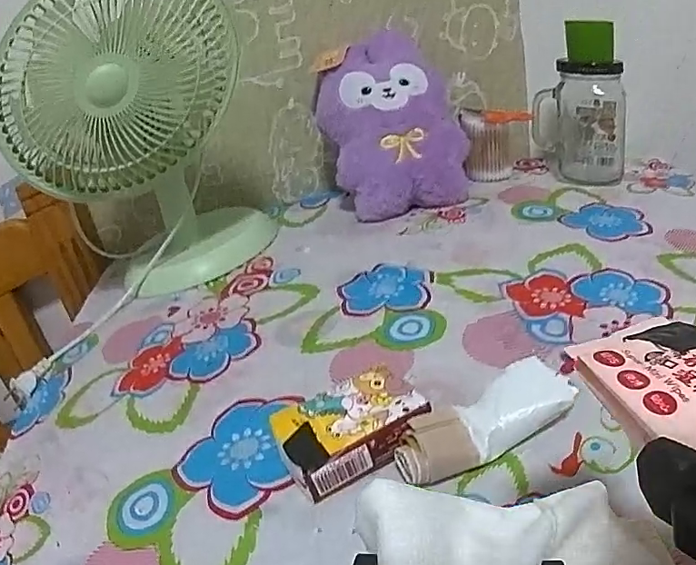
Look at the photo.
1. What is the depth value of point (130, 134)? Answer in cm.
43.3
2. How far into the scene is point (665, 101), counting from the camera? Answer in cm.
67.5
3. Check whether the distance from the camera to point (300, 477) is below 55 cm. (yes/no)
Yes
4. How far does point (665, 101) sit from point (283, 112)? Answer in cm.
51.1
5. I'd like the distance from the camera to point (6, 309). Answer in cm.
67.1
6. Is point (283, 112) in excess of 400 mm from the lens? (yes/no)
Yes
